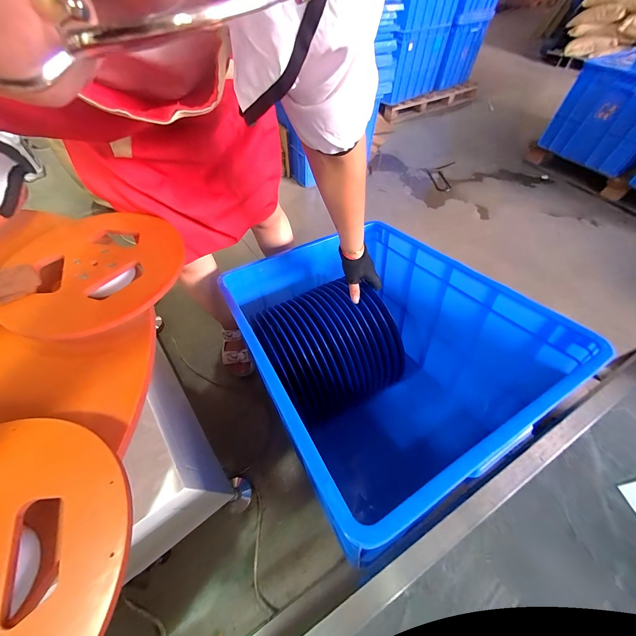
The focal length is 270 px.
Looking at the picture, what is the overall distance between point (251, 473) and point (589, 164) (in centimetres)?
216.1

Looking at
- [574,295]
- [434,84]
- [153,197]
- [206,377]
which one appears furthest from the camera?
[434,84]

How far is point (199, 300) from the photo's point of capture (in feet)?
2.45

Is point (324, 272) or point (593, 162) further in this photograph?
point (593, 162)

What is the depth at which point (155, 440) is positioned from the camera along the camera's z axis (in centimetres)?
41.5

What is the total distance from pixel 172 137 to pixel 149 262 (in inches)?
7.87

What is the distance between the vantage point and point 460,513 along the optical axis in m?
0.34

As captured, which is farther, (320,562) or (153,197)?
(320,562)

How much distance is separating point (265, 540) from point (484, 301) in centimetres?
74.4

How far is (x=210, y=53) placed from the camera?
23.7 centimetres

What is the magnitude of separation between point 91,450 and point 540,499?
538mm

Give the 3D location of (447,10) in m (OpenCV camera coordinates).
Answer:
(0.822, -1.949, 1.710)

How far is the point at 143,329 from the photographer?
41.2cm

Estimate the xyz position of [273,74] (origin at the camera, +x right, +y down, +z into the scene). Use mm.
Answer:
(-28, -150, 166)

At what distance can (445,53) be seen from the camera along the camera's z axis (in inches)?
74.34

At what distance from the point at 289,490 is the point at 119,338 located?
1.822 ft

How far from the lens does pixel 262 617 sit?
22.15 inches

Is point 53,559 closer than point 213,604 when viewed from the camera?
Yes

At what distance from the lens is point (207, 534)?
67.7cm

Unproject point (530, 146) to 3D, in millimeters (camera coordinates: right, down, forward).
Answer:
(1376, -1105, 1741)

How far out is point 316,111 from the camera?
10.69 inches

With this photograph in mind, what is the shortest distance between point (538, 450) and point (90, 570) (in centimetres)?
52.7

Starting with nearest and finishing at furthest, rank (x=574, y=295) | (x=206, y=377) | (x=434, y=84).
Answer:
1. (x=206, y=377)
2. (x=574, y=295)
3. (x=434, y=84)
